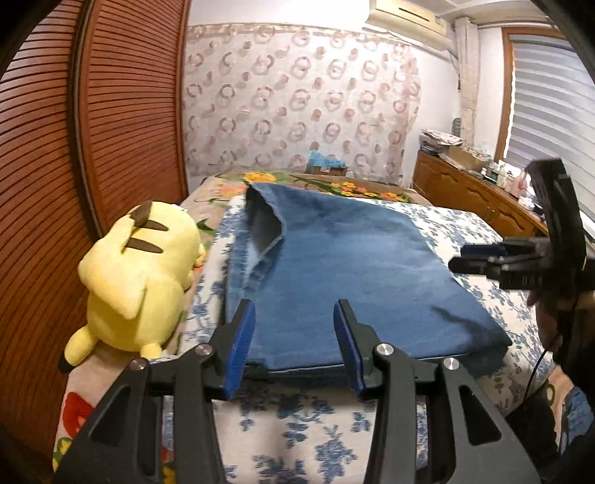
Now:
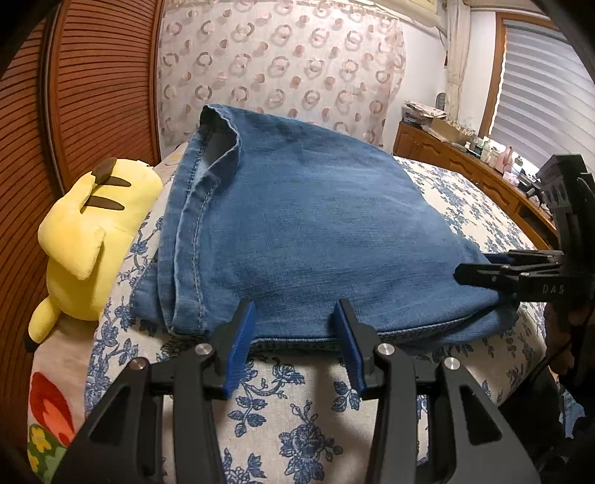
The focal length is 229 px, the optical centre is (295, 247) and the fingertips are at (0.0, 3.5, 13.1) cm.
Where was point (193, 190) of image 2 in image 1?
[251, 271]
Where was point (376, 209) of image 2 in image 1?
[392, 277]
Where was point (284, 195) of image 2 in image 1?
[319, 268]
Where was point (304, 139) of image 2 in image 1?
[335, 213]
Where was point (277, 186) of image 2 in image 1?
[313, 260]
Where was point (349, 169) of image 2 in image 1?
[371, 238]
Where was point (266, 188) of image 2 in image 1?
[305, 262]
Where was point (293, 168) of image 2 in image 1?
[326, 241]
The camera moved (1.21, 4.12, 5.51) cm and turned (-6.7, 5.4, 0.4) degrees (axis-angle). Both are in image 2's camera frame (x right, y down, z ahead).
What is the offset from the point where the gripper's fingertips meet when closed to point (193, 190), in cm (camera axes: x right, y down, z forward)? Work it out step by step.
Same point in image 1: (251, 271)
Lens distortion: too large to triangulate
Depth ≈ 14.5 cm
Right of the camera ≈ -7.1 cm
Down from the camera ≈ -4.0 cm
Offset = (right, down, depth) − fingertips = (-7.1, -4.0, 14.5) − (0.0, 3.5, 13.1) = (-7.1, -7.5, 1.4) cm
Would the fingertips close on that exact spot? no
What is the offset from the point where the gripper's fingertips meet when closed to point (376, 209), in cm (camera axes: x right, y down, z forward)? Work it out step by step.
Same point in image 1: (392, 277)
Lens distortion: too large to triangulate
Depth ≈ 19.0 cm
Right of the camera ≈ 7.0 cm
Down from the camera ≈ -3.4 cm
Offset = (right, down, depth) − fingertips = (7.0, -3.4, 19.0) − (0.0, 3.5, 13.1) = (7.0, -6.9, 5.9) cm
Would the fingertips close on that exact spot? no
